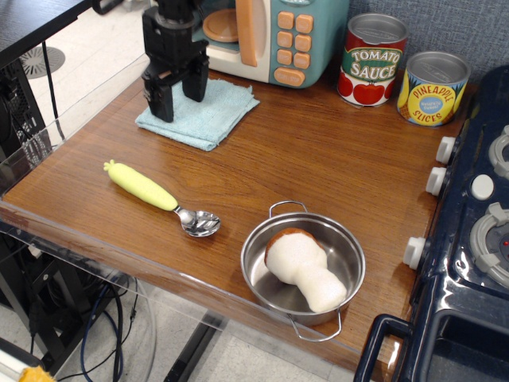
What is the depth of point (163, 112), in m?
0.53
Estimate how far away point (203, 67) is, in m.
0.55
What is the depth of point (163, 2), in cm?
47.4
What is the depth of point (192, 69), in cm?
55.2
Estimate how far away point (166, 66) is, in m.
0.51
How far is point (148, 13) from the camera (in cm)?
50.1
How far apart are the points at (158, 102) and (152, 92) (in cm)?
1.5
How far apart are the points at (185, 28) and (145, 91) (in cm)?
7.8
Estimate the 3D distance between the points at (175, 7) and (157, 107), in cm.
11.4
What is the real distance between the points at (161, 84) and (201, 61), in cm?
6.5
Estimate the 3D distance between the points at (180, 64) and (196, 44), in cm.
4.5
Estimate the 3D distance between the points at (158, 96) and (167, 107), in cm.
1.6
